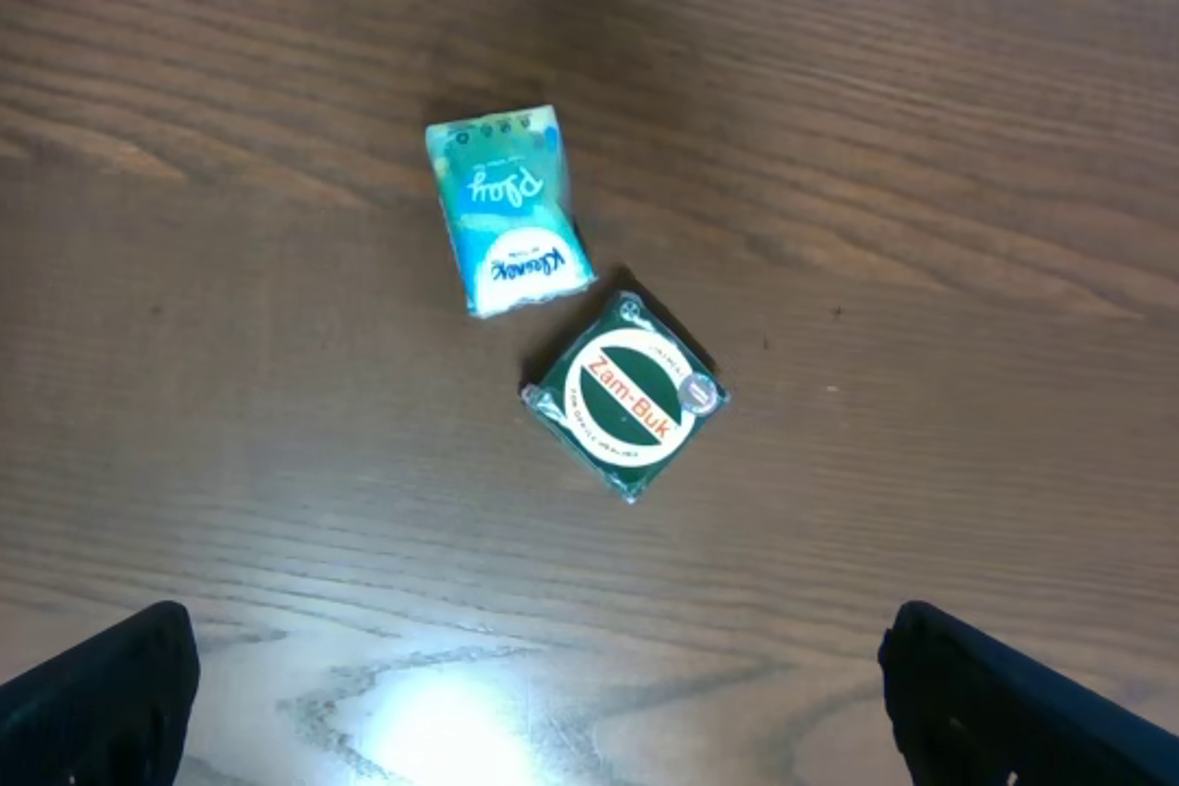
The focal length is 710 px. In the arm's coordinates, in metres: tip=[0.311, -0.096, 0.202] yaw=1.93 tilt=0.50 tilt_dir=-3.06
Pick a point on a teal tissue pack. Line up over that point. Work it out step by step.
Teal tissue pack: pixel (498, 151)
Spot straight below the gripper: (461, 482)
Offset right in the picture ≈ 0.011 m
Offset up in the picture ≈ 0.132 m
Picture right, in the arm's axes = (cos(yaw), sin(yaw)) = (cos(1.93), sin(1.93)) = (-0.352, 0.936)
Picture up, in the arm's axes = (-sin(yaw), cos(yaw)) = (-0.936, -0.352)
Move = offset right × picture right + offset up × picture up = 0.011 × (-0.352, 0.936) + 0.132 × (-0.936, -0.352) = (-0.127, -0.036) m
New position = tip + move = (0.311, -0.096) + (-0.127, -0.036) = (0.184, -0.132) m
Length of the move = √((-0.127)² + (-0.036)²) = 0.132 m
Lined up before moving (within 0.02 m)? 0.132 ≥ 0.02, so no
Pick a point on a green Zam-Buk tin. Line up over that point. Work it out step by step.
Green Zam-Buk tin: pixel (625, 396)
Spot straight below the gripper: (461, 482)
Offset right in the picture ≈ 0.064 m
Offset up in the picture ≈ 0.038 m
Picture right, in the arm's axes = (cos(yaw), sin(yaw)) = (cos(1.93), sin(1.93)) = (-0.352, 0.936)
Picture up, in the arm's axes = (-sin(yaw), cos(yaw)) = (-0.936, -0.352)
Move = offset right × picture right + offset up × picture up = 0.064 × (-0.352, 0.936) + 0.038 × (-0.936, -0.352) = (-0.058, 0.047) m
New position = tip + move = (0.311, -0.096) + (-0.058, 0.047) = (0.253, -0.049) m
Length of the move = √((-0.058)² + 0.047²) = 0.075 m
Lined up before moving (within 0.02 m)? 0.075 ≥ 0.02, so no
